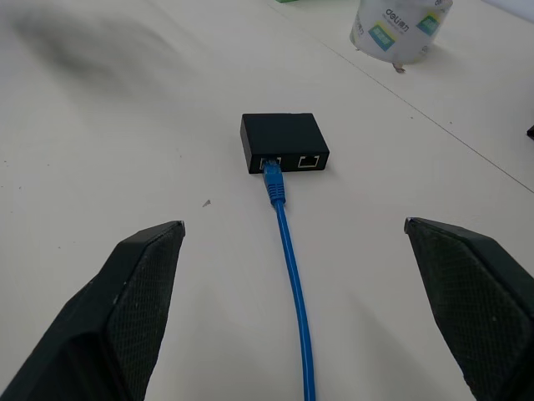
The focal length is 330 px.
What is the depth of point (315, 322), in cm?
16.4
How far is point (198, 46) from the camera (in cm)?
33.5
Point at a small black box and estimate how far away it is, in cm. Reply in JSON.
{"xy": [288, 138], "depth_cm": 22.9}
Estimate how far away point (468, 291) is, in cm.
7.2
